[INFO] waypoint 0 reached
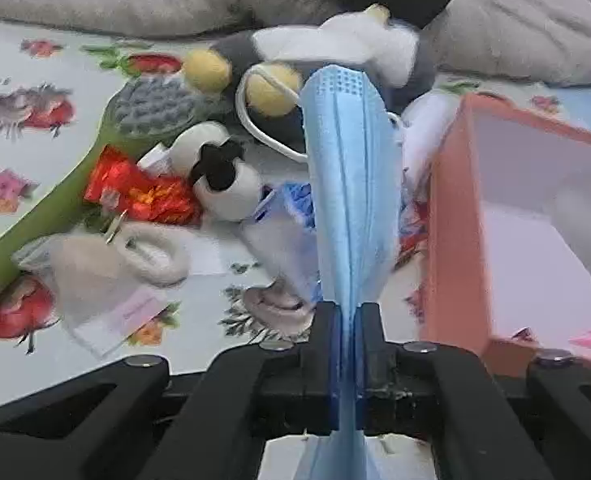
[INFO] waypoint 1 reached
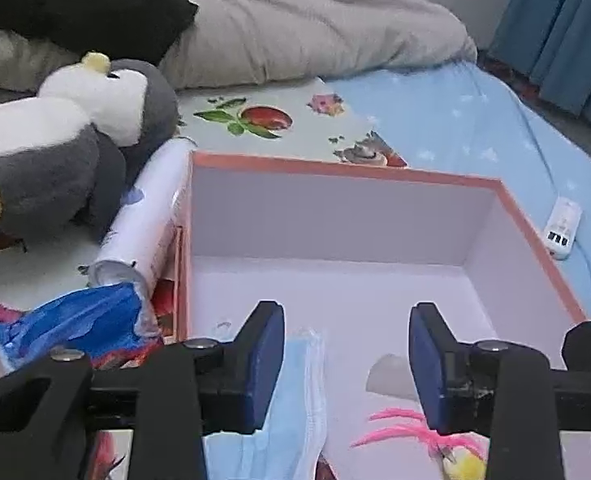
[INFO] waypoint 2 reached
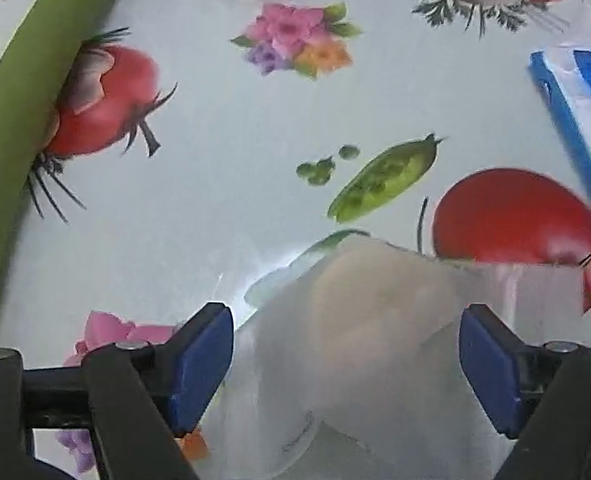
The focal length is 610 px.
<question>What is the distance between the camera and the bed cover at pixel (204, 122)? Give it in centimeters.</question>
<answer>23.8 centimeters.</answer>
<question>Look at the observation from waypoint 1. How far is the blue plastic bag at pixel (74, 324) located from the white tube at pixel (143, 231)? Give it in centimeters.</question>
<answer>12.0 centimeters.</answer>
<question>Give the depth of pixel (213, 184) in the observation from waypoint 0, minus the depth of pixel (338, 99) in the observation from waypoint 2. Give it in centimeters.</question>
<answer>25.0 centimeters.</answer>
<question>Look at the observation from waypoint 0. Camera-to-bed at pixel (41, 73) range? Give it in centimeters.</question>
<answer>63.6 centimeters.</answer>
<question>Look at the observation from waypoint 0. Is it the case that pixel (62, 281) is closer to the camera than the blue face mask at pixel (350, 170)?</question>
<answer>No.</answer>
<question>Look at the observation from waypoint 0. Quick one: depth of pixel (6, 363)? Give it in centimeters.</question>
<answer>38.1 centimeters.</answer>
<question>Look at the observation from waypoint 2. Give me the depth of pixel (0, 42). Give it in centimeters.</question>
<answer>26.7 centimeters.</answer>
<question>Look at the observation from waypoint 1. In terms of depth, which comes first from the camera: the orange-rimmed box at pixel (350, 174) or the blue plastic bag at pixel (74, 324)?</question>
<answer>The blue plastic bag.</answer>
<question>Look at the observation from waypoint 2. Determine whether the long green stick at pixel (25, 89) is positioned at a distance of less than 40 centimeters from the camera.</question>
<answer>Yes.</answer>
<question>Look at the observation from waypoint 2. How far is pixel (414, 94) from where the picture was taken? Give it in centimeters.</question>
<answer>24.9 centimeters.</answer>
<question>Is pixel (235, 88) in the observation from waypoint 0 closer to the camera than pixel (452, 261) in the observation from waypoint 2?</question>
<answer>No.</answer>
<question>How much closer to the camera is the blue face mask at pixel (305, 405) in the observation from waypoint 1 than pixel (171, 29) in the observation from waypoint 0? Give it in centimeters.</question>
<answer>29.3 centimeters.</answer>
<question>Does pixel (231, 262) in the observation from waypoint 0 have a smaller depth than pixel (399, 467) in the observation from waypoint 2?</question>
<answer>No.</answer>
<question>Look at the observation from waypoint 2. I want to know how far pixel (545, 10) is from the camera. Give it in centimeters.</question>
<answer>28.5 centimeters.</answer>
